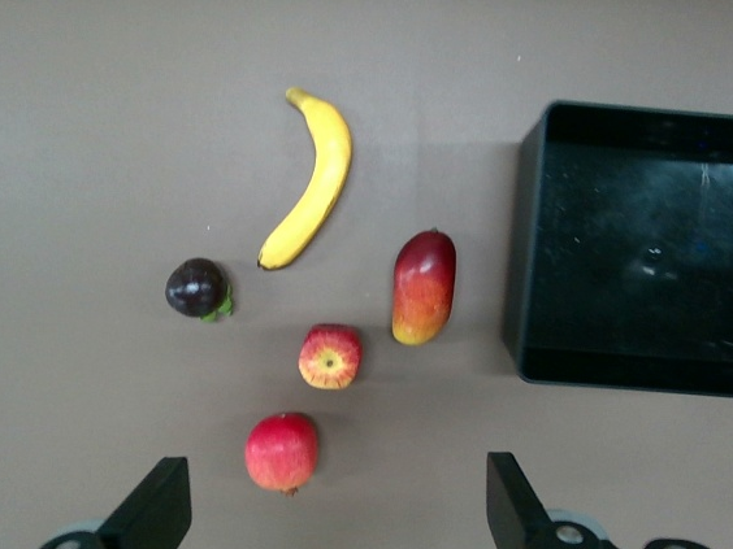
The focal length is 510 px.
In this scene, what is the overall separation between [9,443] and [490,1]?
0.730 metres

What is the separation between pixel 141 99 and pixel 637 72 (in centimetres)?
52.3

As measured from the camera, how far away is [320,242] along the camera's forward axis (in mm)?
550

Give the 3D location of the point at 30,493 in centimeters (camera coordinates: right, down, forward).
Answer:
(-39.9, 26.1, 59.8)

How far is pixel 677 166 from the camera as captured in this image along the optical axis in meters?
0.524

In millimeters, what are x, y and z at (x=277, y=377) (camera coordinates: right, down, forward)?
(-101, 116, 570)

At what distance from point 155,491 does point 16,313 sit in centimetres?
55.9

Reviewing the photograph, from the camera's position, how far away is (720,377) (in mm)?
488

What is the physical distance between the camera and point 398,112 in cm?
53.0

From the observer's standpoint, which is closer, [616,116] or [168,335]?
[616,116]

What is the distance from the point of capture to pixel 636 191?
0.529 metres

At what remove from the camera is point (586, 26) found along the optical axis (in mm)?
512

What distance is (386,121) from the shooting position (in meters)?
0.531

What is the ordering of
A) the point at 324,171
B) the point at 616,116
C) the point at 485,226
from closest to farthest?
the point at 616,116, the point at 324,171, the point at 485,226

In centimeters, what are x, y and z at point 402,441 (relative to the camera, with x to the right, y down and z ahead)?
(4.1, 19.2, 57.5)

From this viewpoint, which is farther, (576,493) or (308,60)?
(576,493)

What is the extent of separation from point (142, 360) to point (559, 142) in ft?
1.697

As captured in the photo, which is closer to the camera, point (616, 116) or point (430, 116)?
point (616, 116)

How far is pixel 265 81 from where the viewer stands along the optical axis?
0.530 m

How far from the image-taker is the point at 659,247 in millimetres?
537

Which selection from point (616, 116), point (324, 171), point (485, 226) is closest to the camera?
point (616, 116)

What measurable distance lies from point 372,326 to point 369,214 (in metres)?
0.123

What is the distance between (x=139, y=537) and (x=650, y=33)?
609mm
